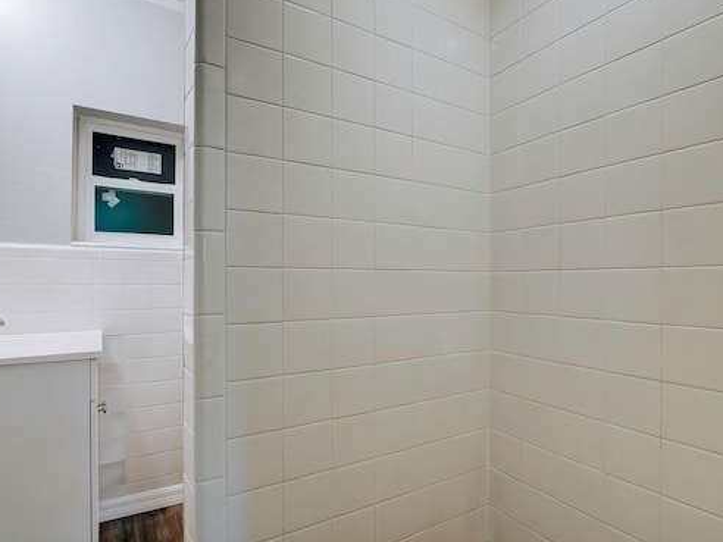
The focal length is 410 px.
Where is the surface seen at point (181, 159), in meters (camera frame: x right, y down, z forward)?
(-1.09, -0.67, 2.52)

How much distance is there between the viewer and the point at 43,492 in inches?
57.9

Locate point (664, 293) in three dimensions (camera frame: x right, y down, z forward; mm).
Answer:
(644, 47, 833)

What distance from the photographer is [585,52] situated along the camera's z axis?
100cm

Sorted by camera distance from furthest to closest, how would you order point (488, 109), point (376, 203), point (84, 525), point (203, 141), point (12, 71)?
1. point (12, 71)
2. point (84, 525)
3. point (488, 109)
4. point (376, 203)
5. point (203, 141)

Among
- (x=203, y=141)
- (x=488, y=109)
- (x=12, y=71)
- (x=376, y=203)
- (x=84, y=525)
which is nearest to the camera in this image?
(x=203, y=141)

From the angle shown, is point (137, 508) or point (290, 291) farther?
point (137, 508)

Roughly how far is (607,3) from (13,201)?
251cm

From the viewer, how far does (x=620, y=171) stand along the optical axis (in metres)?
0.92

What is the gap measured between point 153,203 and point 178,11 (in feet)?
3.66

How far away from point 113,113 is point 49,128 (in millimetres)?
301

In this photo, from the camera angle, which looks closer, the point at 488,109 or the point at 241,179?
the point at 241,179

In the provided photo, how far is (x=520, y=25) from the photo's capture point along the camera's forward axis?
1.18m

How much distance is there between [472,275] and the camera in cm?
122

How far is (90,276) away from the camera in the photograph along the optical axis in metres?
2.15

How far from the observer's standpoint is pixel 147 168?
244 cm

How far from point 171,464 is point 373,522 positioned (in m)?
1.79

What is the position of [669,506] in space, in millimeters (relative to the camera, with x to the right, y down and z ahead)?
(653, 498, 821)

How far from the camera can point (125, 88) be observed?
226 centimetres

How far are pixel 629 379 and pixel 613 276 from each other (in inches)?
9.3

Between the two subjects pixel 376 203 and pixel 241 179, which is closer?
pixel 241 179

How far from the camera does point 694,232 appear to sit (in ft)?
2.59

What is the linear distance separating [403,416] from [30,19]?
256 cm
